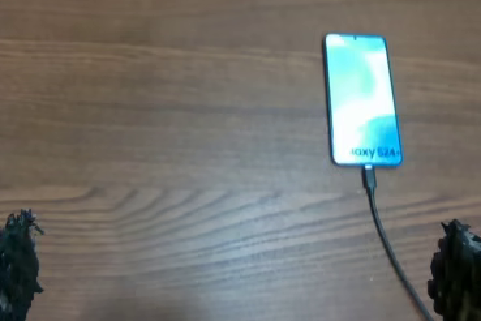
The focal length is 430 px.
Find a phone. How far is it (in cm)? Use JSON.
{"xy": [365, 141], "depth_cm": 44.8}
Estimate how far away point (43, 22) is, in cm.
47.8
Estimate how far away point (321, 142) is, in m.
0.451
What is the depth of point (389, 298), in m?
0.396
